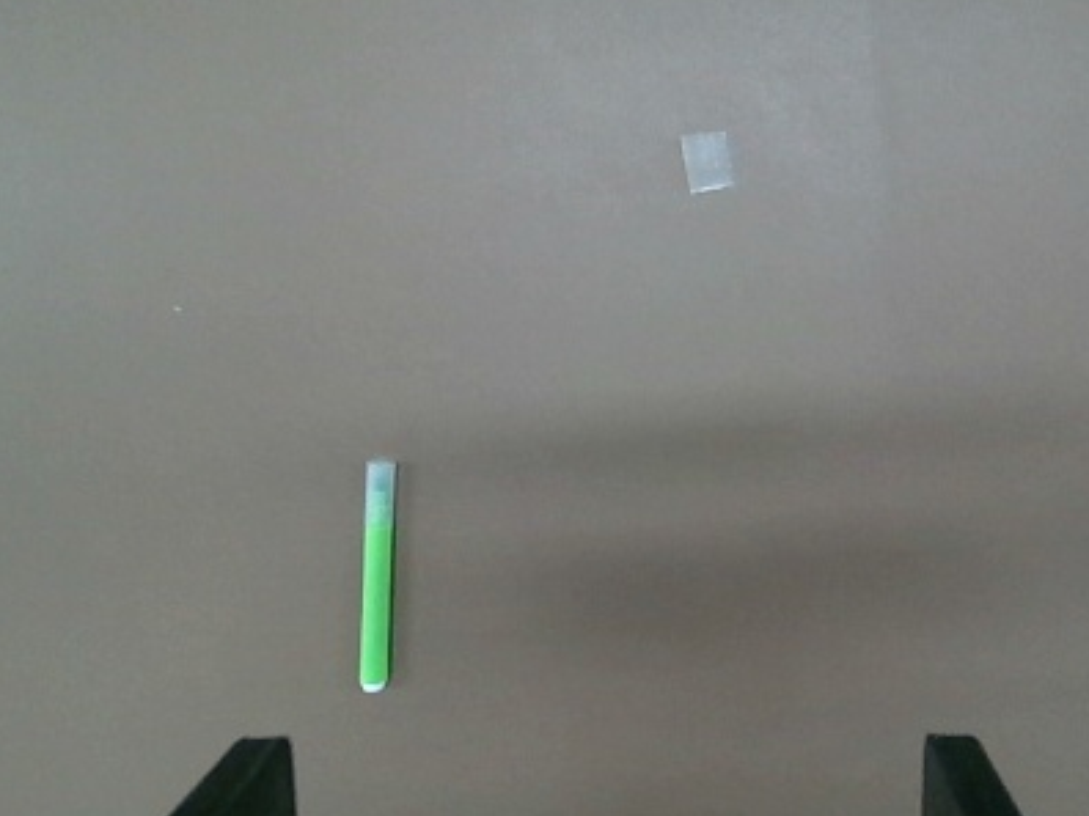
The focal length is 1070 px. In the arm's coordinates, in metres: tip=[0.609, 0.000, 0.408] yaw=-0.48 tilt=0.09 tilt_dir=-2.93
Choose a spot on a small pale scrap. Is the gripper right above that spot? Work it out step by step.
Small pale scrap: at (705, 149)
Spot straight below the gripper: (713, 359)
Offset right in the image ≈ -0.003 m
Offset up in the image ≈ 0.112 m
Image right, in the arm's axes = (cos(yaw), sin(yaw)) = (cos(-0.48), sin(-0.48)) = (0.887, -0.462)
Image up, in the arm's axes = (-sin(yaw), cos(yaw)) = (0.462, 0.887)
Move = offset right · image right + offset up · image up = -0.003 · (0.887, -0.462) + 0.112 · (0.462, 0.887) = (0.049, 0.101) m
New position = tip + move = (0.609, 0.000) + (0.049, 0.101) = (0.658, 0.101) m
Length of the move = √(0.049² + 0.101²) = 0.112 m
Lined up (within 0.02 m)? 0.112 ≥ 0.02, so no
